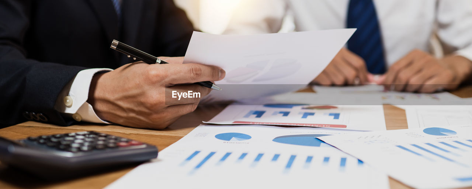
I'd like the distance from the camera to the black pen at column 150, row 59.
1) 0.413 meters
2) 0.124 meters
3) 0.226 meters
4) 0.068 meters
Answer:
1
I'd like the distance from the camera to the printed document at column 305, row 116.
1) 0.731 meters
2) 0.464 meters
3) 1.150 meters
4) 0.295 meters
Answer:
2
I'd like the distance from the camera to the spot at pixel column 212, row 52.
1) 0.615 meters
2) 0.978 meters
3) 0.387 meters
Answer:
3
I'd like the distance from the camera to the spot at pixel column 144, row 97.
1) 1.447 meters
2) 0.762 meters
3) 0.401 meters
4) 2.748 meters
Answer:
3
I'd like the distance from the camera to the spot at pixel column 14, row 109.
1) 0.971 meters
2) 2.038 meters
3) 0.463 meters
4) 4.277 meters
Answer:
3
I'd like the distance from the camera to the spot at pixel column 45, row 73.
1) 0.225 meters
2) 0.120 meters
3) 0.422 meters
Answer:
3
